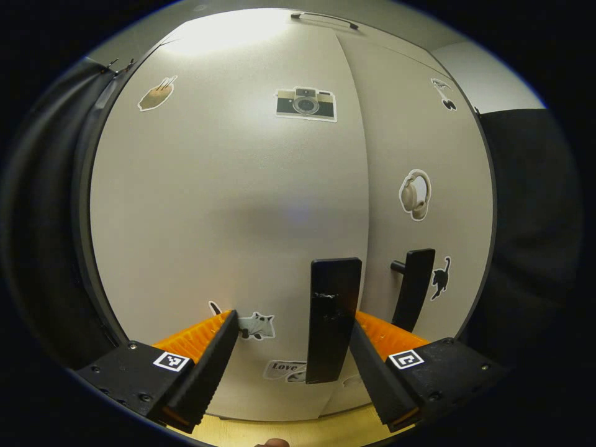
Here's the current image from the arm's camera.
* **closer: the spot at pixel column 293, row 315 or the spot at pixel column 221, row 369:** The spot at pixel column 221, row 369
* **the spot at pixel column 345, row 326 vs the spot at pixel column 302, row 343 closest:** The spot at pixel column 345, row 326
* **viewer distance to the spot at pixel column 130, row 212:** 14.1 cm
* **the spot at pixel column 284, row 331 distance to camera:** 16.5 cm
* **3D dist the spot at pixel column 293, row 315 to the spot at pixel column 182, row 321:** 11.3 cm
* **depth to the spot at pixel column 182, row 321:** 15.2 cm
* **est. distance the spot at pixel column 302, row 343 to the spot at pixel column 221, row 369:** 10.7 cm
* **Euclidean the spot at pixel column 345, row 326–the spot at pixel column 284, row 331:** 7.6 cm
